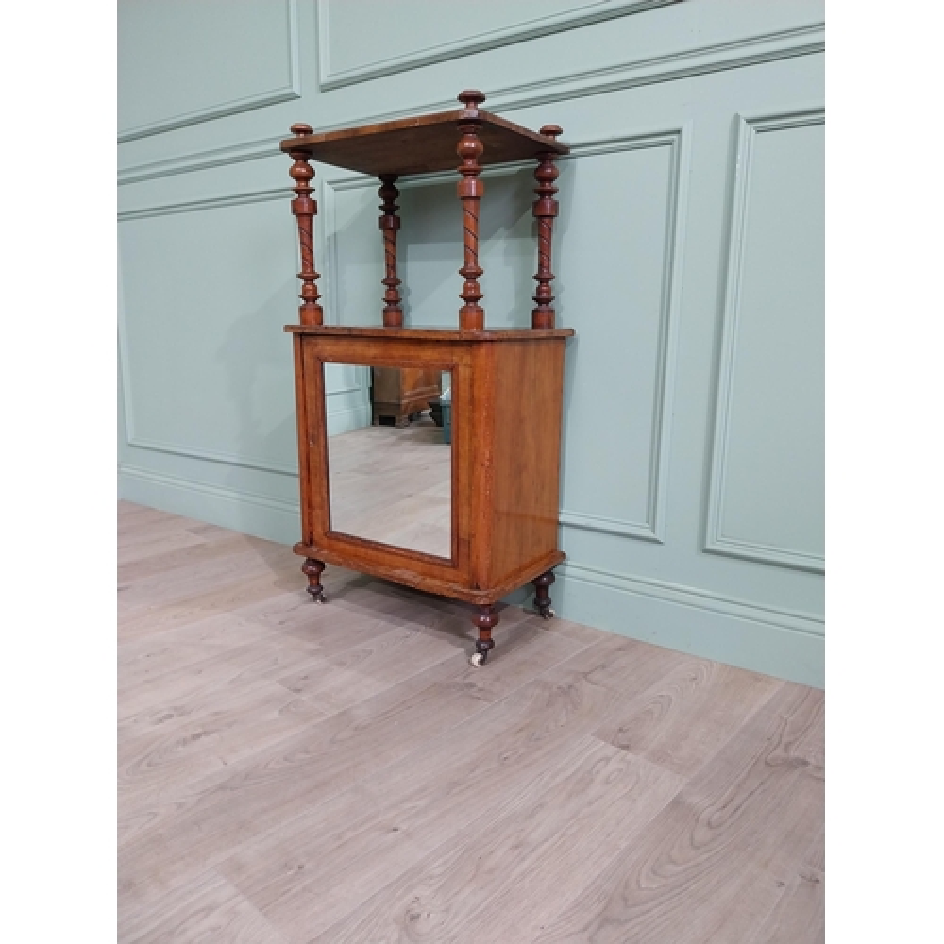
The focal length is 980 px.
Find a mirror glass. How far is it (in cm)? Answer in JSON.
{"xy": [395, 461], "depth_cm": 194.1}
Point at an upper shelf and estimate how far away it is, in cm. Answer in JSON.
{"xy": [423, 144], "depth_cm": 181.6}
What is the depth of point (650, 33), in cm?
177.4
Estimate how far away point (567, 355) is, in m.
1.966
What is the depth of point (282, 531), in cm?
255.7
